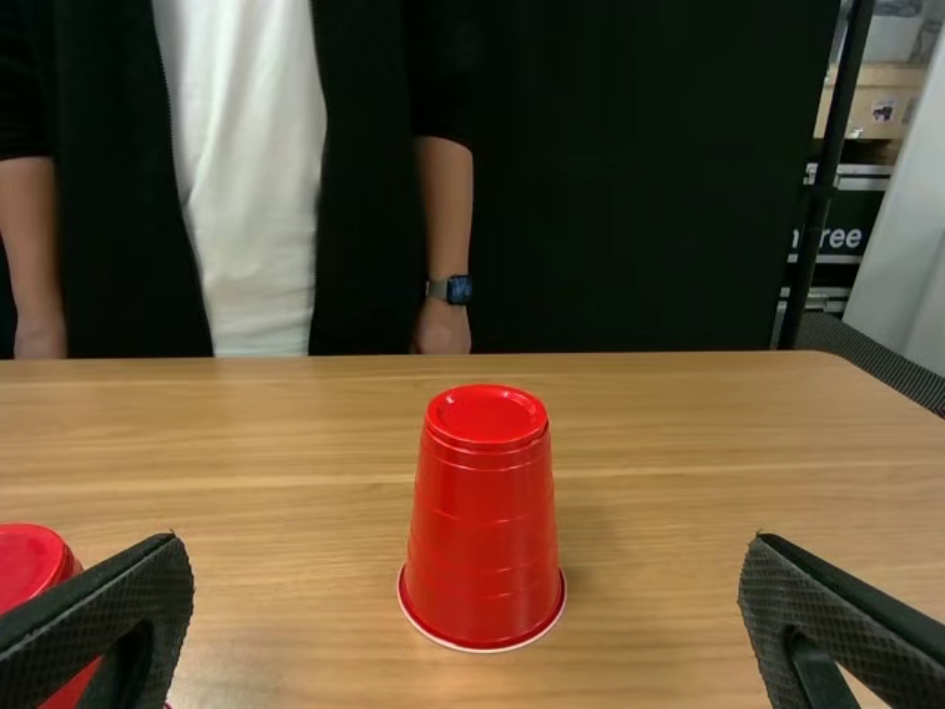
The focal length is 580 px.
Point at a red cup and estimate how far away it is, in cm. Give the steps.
Position in the image: (480, 584)
Edge pixels: (481, 386), (481, 652)
Size in the image = 652 - 386 = 266 px
Physical size ≈ 13.7 cm
Distance = focal length · physical size / size in the image = 580 · 13.7 / 266 = 29.9 cm
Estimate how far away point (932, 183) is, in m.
1.682
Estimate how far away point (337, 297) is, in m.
0.673
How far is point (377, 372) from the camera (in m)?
0.593
